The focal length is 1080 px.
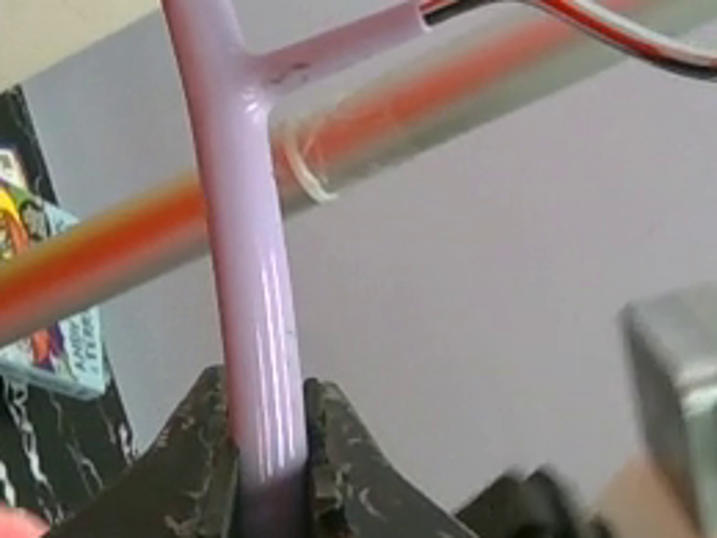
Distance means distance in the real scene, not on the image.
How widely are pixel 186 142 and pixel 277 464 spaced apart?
2.474 ft

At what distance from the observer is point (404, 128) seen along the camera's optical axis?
0.773 feet

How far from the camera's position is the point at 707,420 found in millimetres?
209

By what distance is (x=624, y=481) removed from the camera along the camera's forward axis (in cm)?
24.4

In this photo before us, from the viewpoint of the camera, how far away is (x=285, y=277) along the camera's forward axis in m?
0.12

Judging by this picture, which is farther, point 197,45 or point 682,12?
point 682,12

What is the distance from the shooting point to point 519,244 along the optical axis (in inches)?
29.84

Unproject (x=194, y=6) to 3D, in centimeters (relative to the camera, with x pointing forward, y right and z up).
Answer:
(12.1, -1.9, 3.0)

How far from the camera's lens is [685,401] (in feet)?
0.69

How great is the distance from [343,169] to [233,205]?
128 millimetres

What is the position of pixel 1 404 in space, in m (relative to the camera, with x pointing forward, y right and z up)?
(0.685, -0.232, -0.088)

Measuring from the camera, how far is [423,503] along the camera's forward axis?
3.80 inches

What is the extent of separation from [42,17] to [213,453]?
0.58 metres

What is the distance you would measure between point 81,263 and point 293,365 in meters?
0.16

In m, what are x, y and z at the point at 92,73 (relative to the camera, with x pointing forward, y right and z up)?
(0.870, -0.219, 0.161)

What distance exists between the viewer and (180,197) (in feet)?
0.84

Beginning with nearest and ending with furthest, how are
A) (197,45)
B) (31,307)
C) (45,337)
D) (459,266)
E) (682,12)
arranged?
(197,45) → (682,12) → (31,307) → (45,337) → (459,266)

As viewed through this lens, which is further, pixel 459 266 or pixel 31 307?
pixel 459 266

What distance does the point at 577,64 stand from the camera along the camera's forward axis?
0.22 meters

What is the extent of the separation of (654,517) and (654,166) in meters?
0.53

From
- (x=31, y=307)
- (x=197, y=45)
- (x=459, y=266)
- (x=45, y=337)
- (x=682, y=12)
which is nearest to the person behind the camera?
(x=197, y=45)

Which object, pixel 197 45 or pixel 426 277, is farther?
pixel 426 277

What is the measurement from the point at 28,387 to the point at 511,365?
0.33 m
